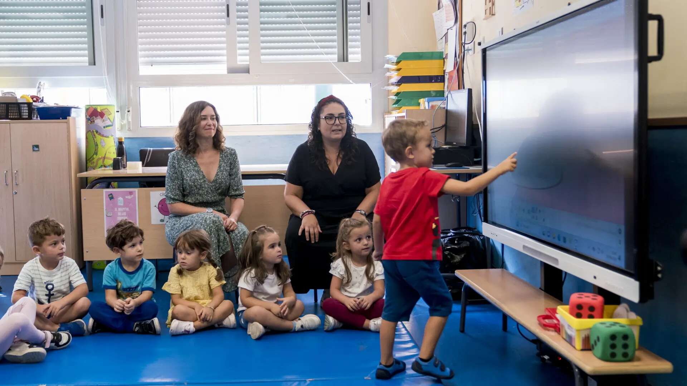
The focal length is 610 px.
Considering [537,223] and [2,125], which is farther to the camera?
[2,125]

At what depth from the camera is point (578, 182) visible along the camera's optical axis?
1.98 metres

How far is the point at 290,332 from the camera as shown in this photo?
291 cm

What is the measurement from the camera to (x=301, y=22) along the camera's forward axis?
16.6 ft

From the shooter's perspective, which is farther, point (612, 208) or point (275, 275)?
point (275, 275)

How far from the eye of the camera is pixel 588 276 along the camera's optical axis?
6.14 ft

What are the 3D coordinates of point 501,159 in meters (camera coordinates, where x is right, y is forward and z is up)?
(0.68, 2.65, 0.14)

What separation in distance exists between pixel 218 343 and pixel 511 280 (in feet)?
4.34

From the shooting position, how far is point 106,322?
2914 millimetres

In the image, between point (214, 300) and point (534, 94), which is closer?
point (534, 94)

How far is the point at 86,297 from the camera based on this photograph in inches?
118

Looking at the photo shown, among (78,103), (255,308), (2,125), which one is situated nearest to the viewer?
(255,308)

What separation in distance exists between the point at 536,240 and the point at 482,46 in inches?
39.3

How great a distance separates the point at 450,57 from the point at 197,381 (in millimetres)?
2868

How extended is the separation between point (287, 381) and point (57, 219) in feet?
8.39

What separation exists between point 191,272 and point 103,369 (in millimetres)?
701

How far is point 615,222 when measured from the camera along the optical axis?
1.75 m

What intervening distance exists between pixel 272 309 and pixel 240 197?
3.00 feet

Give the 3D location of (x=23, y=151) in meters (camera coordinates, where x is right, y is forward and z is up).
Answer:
(-2.16, 4.13, 0.28)

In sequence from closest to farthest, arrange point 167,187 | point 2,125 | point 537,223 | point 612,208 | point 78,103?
point 612,208 < point 537,223 < point 167,187 < point 2,125 < point 78,103

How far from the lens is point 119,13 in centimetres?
498

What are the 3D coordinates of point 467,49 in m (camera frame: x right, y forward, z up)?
(0.80, 3.96, 0.93)

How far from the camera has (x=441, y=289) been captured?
2.17 meters
